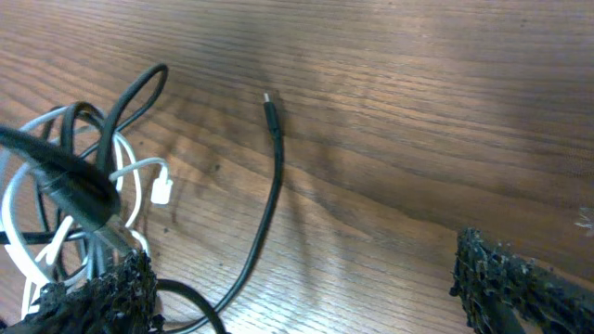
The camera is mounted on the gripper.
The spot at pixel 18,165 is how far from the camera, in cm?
27.2 centimetres.
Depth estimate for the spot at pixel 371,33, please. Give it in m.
Approximately 0.220 metres.
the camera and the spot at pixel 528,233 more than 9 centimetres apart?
Yep.
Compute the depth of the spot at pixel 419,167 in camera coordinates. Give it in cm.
Close to 18.4 centimetres.
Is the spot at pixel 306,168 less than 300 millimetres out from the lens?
Yep.
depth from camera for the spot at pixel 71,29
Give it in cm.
I'd estimate 31.4 centimetres.
